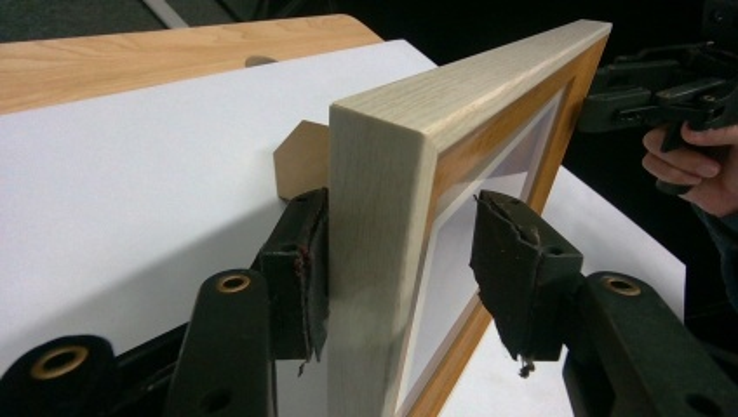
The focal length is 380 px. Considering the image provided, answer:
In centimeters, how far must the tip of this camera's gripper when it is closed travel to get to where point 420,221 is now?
4.1

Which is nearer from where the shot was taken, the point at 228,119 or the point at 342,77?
the point at 228,119

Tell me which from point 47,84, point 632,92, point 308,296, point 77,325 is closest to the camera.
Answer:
point 308,296

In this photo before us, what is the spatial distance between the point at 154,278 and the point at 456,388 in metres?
0.20

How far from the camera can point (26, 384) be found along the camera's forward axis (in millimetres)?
49

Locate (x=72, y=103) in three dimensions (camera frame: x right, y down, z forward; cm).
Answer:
(-20.9, -7.5, 26.4)

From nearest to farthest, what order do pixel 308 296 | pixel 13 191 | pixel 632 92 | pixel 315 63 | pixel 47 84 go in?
pixel 308 296 → pixel 13 191 → pixel 632 92 → pixel 47 84 → pixel 315 63

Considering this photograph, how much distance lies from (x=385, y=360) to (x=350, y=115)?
2.20 inches

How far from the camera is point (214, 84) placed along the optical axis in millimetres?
338

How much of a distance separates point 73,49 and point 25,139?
0.14 meters

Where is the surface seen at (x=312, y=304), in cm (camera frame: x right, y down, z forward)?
(-1.2, 2.0, 7.8)

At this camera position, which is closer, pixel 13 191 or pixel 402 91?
pixel 402 91

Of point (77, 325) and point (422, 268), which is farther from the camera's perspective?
point (77, 325)

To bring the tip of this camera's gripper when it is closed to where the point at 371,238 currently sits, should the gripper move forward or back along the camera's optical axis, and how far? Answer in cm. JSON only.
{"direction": "back", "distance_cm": 3.5}

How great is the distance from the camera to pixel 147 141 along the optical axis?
270 mm

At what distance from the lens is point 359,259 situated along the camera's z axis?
0.08 m

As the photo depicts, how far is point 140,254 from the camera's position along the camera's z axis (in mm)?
218

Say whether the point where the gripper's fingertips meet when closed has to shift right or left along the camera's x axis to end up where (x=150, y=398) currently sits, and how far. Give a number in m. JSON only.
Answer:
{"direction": "left", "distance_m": 0.042}

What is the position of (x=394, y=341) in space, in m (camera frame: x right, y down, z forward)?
(0.006, 0.030, 0.085)

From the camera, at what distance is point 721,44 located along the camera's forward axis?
0.874 ft

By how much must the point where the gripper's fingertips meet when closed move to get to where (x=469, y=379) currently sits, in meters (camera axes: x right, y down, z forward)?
(0.058, 0.108, 0.142)

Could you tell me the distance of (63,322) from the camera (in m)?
0.18

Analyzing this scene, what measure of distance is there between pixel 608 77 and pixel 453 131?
27.9 cm

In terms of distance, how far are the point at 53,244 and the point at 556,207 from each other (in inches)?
18.33

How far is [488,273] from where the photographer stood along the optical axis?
0.288 ft

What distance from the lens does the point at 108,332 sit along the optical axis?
188 millimetres
